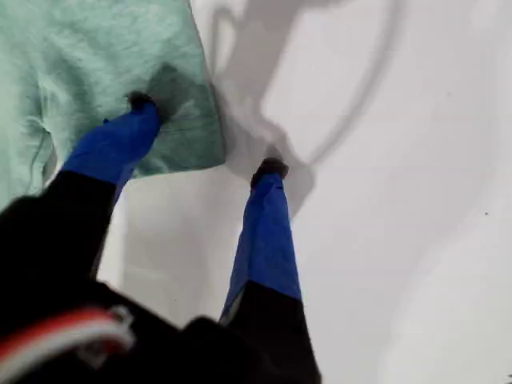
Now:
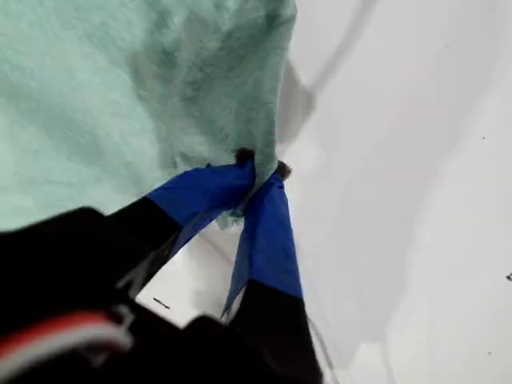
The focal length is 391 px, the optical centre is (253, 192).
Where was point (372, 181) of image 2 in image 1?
[311, 236]
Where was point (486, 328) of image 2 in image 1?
out of view
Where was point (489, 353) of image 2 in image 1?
out of view
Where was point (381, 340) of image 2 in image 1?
out of view
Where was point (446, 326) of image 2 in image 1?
out of view
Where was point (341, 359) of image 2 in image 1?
out of view
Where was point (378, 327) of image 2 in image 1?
out of view
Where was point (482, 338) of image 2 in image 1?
out of view
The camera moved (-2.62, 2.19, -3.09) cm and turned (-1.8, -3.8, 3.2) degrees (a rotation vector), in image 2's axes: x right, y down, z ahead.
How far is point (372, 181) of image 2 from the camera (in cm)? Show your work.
In image 1: (311, 236)
Lens distortion: small
Corrected for the turn = (311, 236) rotated by (1.8, 3.8, -3.2) degrees = (340, 220)
Disparity in y = 220 − 181 = 39 px
Pixels from centre = 220 − 192 = 28 px
Depth = (focal length × move down − pixels from centre × move ahead) ÷ disparity = (391 × 2.19 − 28 × (-3.09)) ÷ 39 = (856.29 − (-86.52)) ÷ 39 = 942.81 ÷ 39 = 24.2 cm
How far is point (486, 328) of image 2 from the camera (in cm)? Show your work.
In image 1: out of view, so can't triangulate
Depth by eye ≈ 26.7 cm
